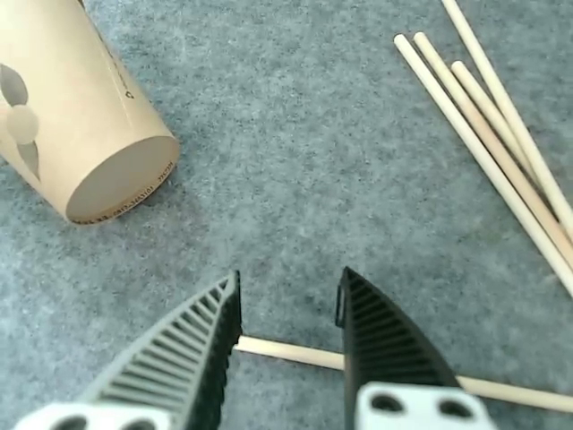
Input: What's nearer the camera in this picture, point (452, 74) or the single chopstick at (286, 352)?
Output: Point (452, 74) and the single chopstick at (286, 352) differ in depth, and the closer of them is the single chopstick at (286, 352).
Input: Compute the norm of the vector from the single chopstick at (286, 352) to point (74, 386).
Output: From the single chopstick at (286, 352) to point (74, 386) it is 8.9 centimeters.
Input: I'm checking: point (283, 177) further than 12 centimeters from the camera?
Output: yep
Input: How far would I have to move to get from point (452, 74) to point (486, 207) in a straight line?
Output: As the crow flies, point (452, 74) to point (486, 207) is 7.0 centimeters.
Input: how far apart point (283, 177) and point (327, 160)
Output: Between point (283, 177) and point (327, 160), the distance is 2.2 centimeters.
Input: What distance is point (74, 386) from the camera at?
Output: Point (74, 386) has a depth from the camera of 16.8 centimeters.
